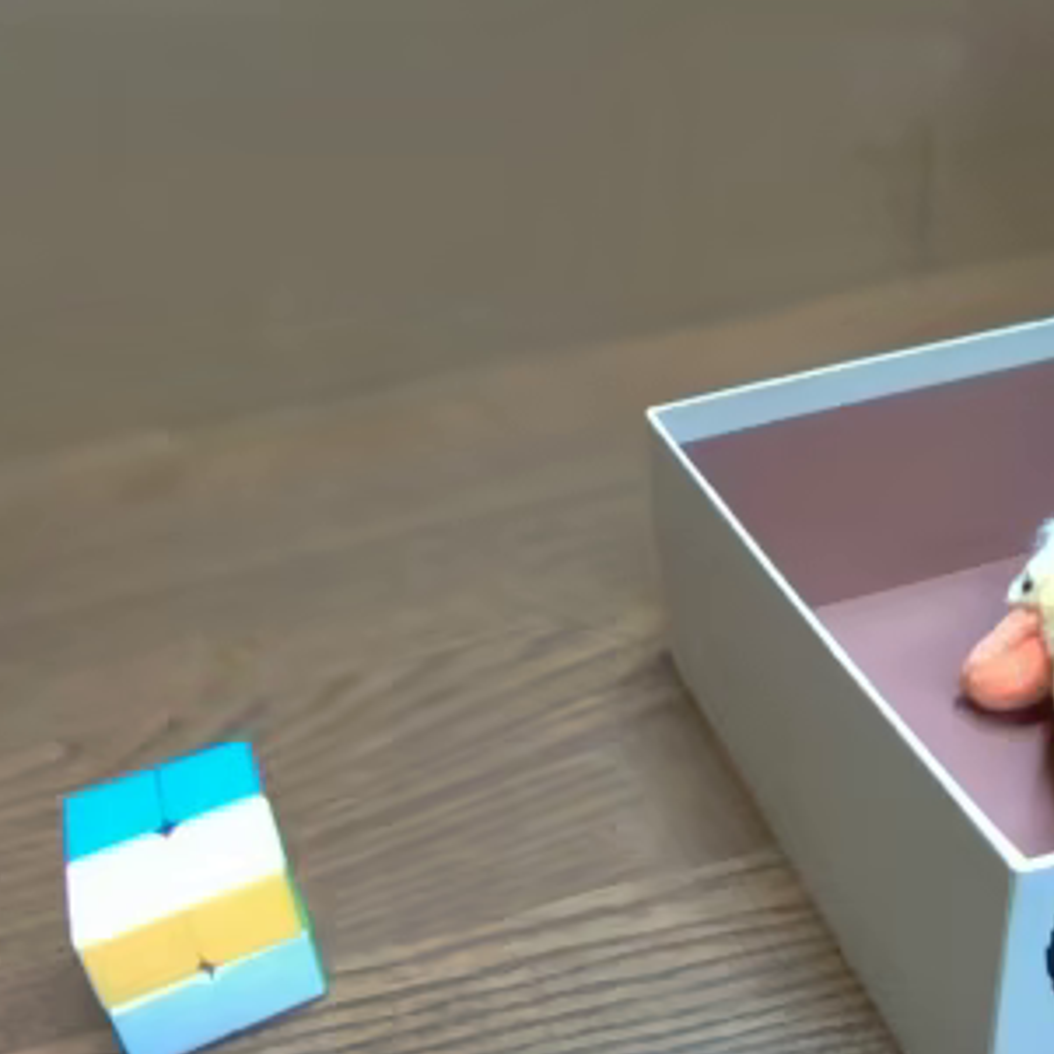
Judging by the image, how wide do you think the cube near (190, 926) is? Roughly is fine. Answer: 5 cm.
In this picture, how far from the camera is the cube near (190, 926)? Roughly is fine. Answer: 26 cm.
